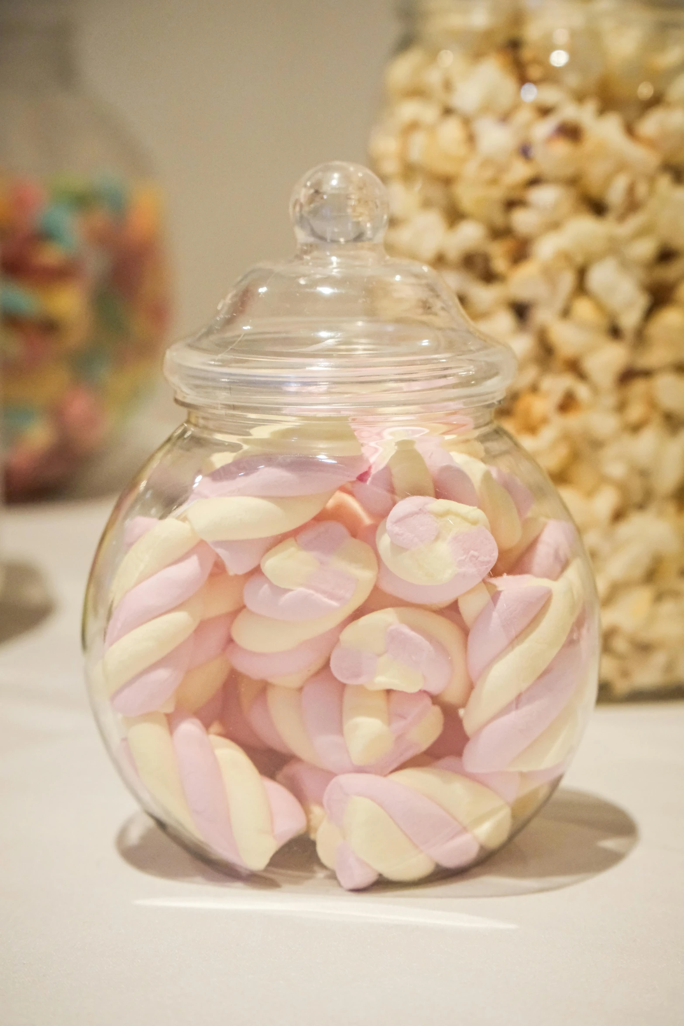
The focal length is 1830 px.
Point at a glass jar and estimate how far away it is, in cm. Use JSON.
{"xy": [341, 579], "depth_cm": 32.1}
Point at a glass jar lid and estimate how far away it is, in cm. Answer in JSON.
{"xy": [339, 322], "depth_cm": 34.6}
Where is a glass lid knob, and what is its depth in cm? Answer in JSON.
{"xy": [338, 205], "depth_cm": 35.0}
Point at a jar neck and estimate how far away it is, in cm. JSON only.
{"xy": [355, 423], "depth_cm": 33.2}
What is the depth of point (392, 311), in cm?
34.9
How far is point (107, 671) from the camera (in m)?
0.338
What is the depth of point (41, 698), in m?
0.455
